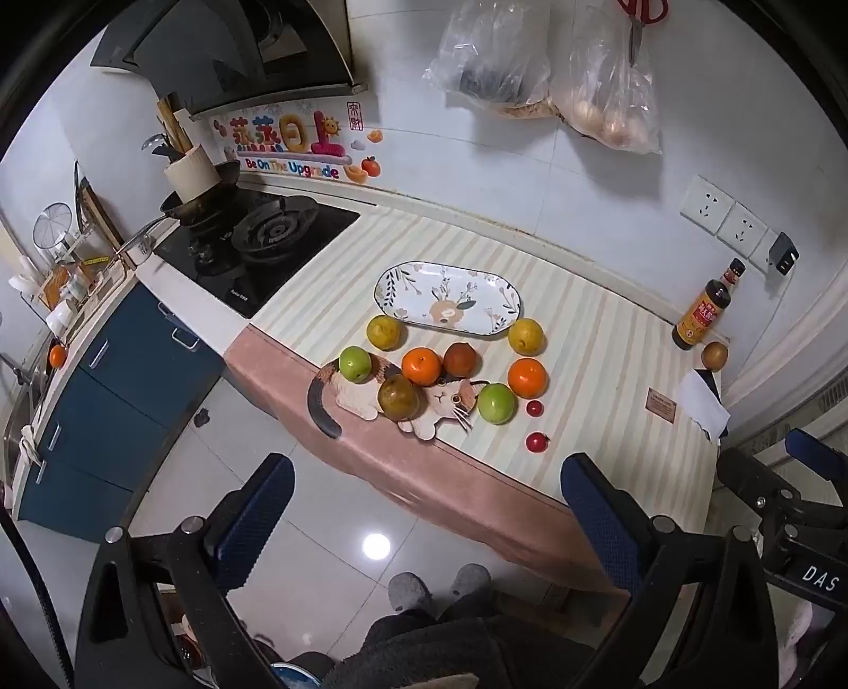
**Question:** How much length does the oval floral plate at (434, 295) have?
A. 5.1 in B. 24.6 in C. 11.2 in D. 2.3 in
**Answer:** C.

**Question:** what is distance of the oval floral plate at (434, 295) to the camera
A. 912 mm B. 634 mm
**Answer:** B.

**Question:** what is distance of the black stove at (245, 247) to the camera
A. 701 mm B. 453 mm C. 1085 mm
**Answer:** A.

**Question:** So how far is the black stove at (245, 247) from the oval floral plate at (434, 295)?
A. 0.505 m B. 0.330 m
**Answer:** A.

